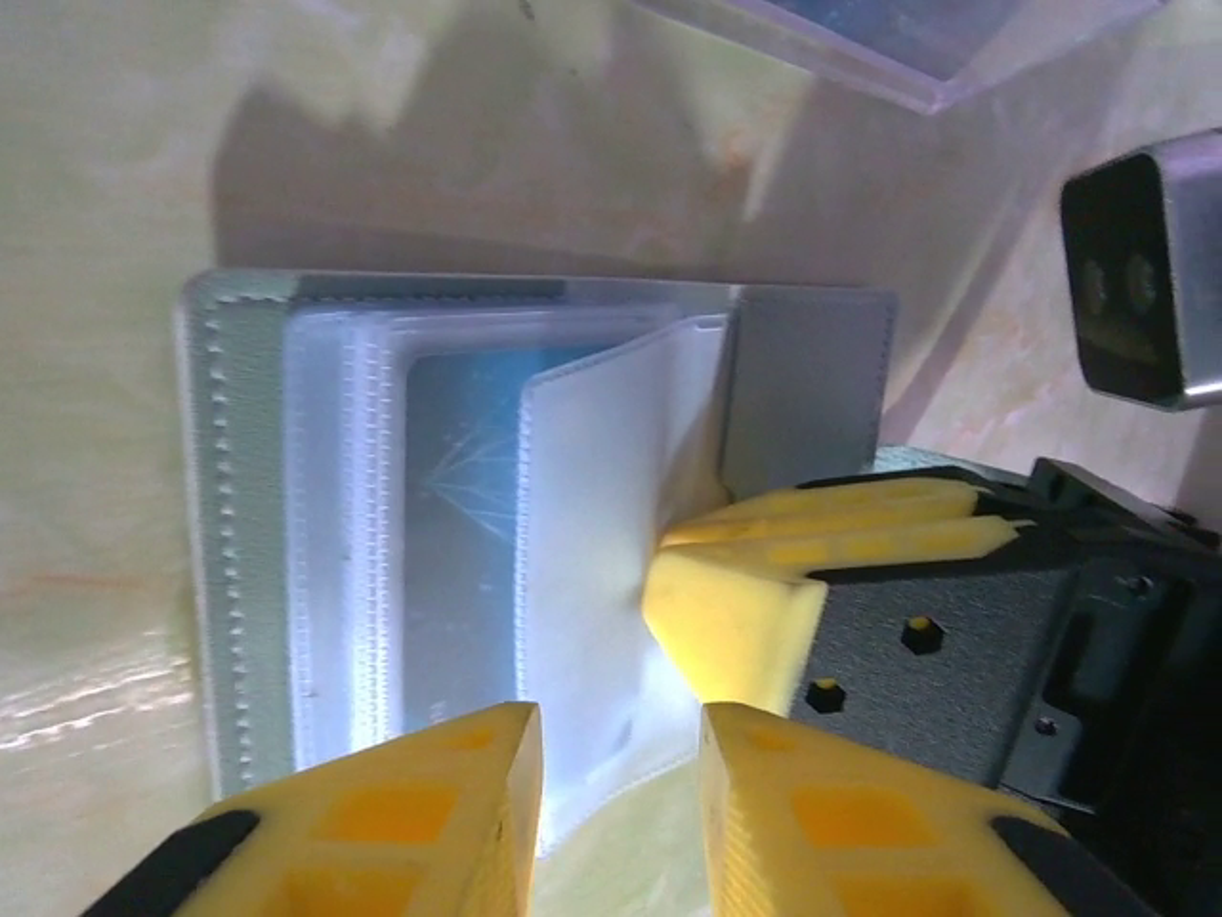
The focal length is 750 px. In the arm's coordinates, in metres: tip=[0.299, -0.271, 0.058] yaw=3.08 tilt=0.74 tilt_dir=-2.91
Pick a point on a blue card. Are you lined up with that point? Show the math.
Blue card: pixel (468, 459)
Spot straight below the gripper: (484, 594)
Error right in the picture ≈ -0.002 m
Error up in the picture ≈ 0.024 m
Picture right, in the arm's axes = (cos(yaw), sin(yaw)) = (cos(3.08), sin(3.08)) = (-0.998, 0.062)
Picture up, in the arm's axes = (-sin(yaw), cos(yaw)) = (-0.062, -0.998)
Move = error right * picture right + error up * picture up = -0.002 * (-0.998, 0.062) + 0.024 * (-0.062, -0.998) = (0.001, -0.024) m
Goal = tip + move = (0.299, -0.271) + (0.001, -0.024) = (0.300, -0.295) m
Distance to move = sqrt(0.001^2 + (-0.024)^2) = 0.024 m
Lined up (within 0.02 m)? 0.024 >= 0.02, so no
